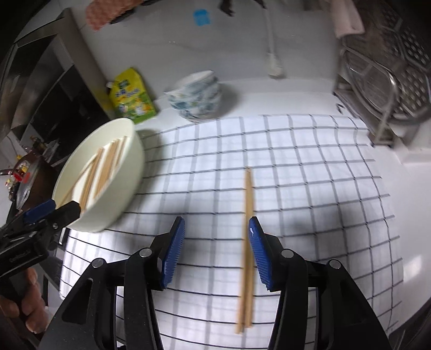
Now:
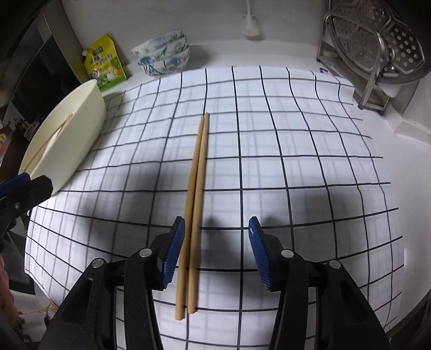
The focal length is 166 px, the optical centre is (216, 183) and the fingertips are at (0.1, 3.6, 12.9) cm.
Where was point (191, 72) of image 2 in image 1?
[227, 121]
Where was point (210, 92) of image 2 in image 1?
[247, 142]
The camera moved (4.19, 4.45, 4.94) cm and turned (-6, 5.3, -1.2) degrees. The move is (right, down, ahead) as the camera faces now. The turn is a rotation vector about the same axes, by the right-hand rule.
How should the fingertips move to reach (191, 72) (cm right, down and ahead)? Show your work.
Match in image 1: (227, 121)
Lens distortion: too large to triangulate
Depth ≈ 24.8 cm
Right of the camera ≈ -4.5 cm
Down from the camera ≈ -20.0 cm
Offset = (right, down, depth) − fingertips = (-4.5, -20.0, 24.8) − (0.1, 3.6, 12.9) = (-4.6, -23.6, 11.9) cm
Would the fingertips close on that exact spot? no
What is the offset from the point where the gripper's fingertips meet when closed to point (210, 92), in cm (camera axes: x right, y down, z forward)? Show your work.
Match in image 1: (247, 142)
Lens distortion: too large to triangulate
Depth ≈ 24.3 cm
Right of the camera ≈ -0.9 cm
Down from the camera ≈ -15.0 cm
Offset = (right, down, depth) − fingertips = (-0.9, -15.0, 24.3) − (0.1, 3.6, 12.9) = (-1.0, -18.6, 11.4) cm
Would the fingertips close on that exact spot? no
